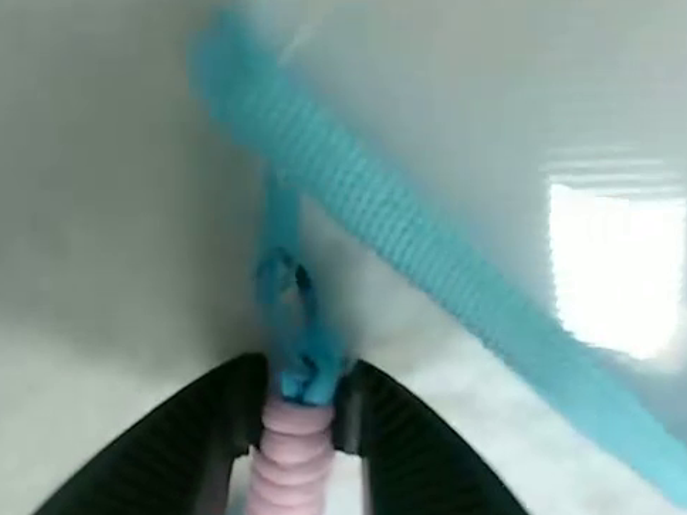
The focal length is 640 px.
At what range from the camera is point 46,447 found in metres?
0.141

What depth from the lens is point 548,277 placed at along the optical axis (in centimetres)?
13.6

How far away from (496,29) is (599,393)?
0.271 ft

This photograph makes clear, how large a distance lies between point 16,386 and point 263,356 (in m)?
0.054

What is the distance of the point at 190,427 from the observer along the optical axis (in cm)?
10.6

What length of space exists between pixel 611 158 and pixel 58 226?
0.353ft

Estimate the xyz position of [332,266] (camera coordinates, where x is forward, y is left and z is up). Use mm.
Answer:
(131, 2, -2)

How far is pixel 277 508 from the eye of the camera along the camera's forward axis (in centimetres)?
12.8

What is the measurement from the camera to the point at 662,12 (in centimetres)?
11.8

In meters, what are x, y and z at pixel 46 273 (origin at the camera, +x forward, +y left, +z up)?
(0.126, 0.060, -0.003)

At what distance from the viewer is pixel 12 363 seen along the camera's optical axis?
0.436 feet

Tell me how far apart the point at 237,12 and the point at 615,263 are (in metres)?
0.090

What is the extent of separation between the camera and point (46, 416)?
0.138 m

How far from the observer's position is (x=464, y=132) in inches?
4.81

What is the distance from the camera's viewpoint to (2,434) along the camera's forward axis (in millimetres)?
139

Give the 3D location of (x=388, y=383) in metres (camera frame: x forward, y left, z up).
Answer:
(0.121, -0.008, -0.024)

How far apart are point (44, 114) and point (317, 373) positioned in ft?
0.230

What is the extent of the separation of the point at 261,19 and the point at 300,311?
0.184 feet

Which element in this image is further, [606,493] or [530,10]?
[606,493]
